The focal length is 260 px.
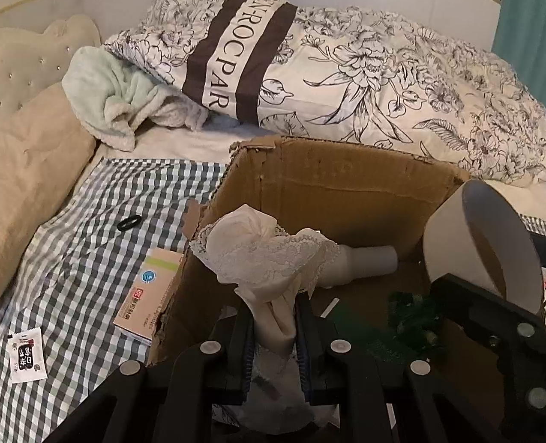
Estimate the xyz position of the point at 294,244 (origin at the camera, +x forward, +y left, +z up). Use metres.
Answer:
(0.107, -0.009, -0.009)

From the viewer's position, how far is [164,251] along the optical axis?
28.6 cm

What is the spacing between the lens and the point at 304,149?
0.209 m

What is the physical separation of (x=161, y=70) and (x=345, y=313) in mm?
455

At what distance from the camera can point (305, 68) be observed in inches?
14.17

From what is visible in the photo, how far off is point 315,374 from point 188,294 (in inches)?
3.10

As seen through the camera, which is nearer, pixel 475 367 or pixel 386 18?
pixel 475 367

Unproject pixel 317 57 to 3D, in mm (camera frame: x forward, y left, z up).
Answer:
(358, -71, 261)

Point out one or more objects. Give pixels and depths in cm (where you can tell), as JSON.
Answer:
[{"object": "medicine box", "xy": [151, 292], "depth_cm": 24.4}, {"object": "floral duvet", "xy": [370, 74], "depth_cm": 37.2}, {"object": "open cardboard box", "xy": [340, 190], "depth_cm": 23.2}, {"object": "cream lace cloth", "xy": [271, 254]}, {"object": "black ring", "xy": [130, 223]}, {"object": "checked cloth", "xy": [82, 245], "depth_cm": 29.5}]

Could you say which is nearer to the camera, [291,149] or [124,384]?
[124,384]

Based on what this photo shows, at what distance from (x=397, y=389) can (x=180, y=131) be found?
1.869 ft

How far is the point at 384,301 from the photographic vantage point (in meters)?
0.261

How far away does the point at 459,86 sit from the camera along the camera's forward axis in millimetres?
424

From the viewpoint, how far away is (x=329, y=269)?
9.82 inches

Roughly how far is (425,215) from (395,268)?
2.60 inches

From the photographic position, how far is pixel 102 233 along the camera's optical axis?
311mm

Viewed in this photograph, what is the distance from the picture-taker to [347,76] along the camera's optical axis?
14.32 inches

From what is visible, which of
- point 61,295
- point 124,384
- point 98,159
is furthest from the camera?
point 98,159
